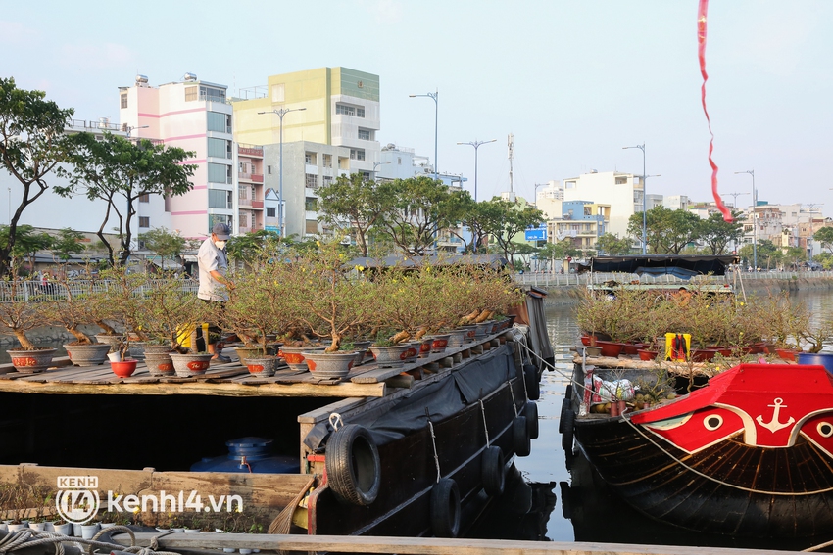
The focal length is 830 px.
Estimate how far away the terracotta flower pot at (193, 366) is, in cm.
683.6
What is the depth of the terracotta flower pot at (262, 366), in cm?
693.4
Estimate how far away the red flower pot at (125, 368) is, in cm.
700.4
